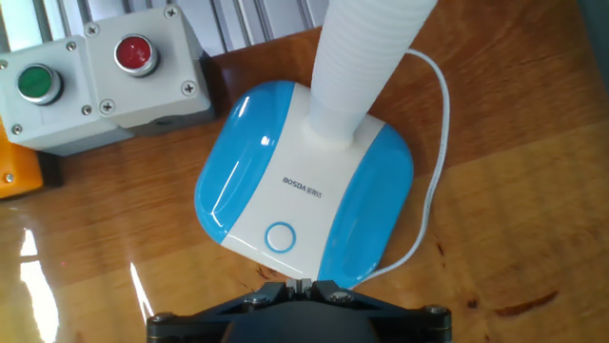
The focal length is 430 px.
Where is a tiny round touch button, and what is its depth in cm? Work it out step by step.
Pixel: (280, 237)
Edge pixels: (265, 237), (295, 237)
Size in the image = 295 - 265 = 30 px
True size ≈ 2.4 cm
Distance = focal length · true size / size in the image = 430 · 2.4 / 30 = 34.4 cm
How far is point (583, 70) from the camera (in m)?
0.411
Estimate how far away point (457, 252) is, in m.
0.390
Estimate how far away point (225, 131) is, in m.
0.372
